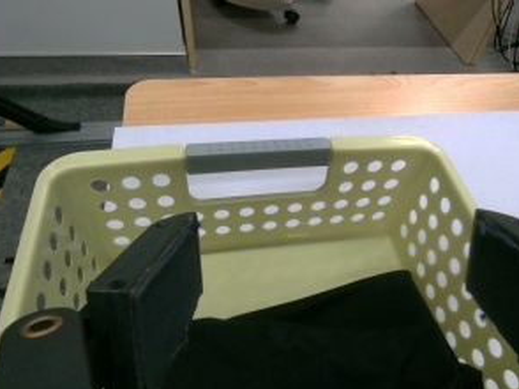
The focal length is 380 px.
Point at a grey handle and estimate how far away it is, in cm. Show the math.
Position in the image: (230, 156)
Edges: (188, 159), (330, 151)
Apparent size = sqrt((330 - 188)**2 + (159 - 151)**2) = 142 px
True size ~ 7.6 cm
Distance = focal length * true size / apparent size = 380 * 7.6 / 142 = 20.3 cm
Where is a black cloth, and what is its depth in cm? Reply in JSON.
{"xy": [339, 358], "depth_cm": 19.6}
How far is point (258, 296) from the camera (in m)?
0.24
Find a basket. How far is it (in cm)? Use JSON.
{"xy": [383, 218], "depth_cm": 26.4}
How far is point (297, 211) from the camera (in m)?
0.24
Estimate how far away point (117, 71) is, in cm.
128.4
